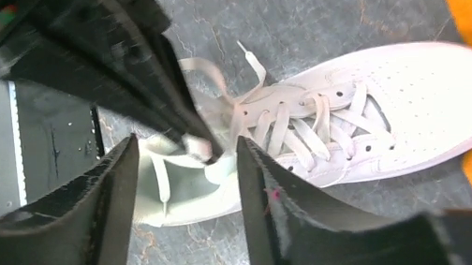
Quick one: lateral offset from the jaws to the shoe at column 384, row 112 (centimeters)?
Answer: 12.3 cm right
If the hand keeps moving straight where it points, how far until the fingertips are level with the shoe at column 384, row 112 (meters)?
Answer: Roughly 0.059 m
